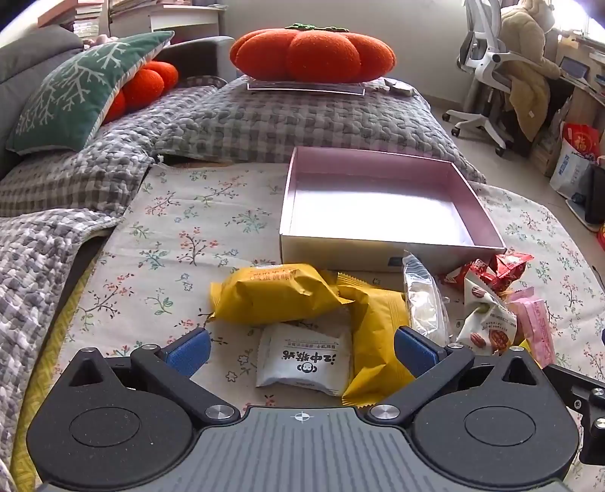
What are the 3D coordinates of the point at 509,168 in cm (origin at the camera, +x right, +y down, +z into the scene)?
(124.6, -56.5, 130.8)

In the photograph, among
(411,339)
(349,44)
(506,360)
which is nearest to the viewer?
(506,360)

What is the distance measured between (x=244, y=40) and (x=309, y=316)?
62.0 cm

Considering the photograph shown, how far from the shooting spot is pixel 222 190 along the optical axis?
39.2cm

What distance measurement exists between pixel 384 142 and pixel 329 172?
0.11 meters

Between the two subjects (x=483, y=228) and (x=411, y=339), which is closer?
(x=411, y=339)

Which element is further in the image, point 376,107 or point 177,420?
point 376,107

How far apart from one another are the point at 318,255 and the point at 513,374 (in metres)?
0.23

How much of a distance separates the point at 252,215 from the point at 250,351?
183 millimetres

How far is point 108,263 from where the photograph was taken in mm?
289

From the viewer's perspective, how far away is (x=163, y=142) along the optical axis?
0.42 meters

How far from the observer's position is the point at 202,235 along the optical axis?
1.084ft

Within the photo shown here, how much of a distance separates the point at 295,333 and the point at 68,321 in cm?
25.5

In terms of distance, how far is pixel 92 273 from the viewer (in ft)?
0.90

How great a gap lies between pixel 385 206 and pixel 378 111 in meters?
0.22

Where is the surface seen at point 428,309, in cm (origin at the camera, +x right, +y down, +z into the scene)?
(10.2, 3.9, 21.3)

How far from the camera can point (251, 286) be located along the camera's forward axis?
222mm

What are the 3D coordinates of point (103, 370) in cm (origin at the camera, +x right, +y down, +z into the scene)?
(-6.3, 3.4, 6.7)

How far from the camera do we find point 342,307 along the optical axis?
24.8cm

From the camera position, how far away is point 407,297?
22.7 centimetres

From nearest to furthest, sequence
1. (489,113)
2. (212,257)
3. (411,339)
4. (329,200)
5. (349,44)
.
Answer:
1. (411,339)
2. (212,257)
3. (329,200)
4. (349,44)
5. (489,113)

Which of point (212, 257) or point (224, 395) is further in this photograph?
point (212, 257)

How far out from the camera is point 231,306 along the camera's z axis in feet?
0.72
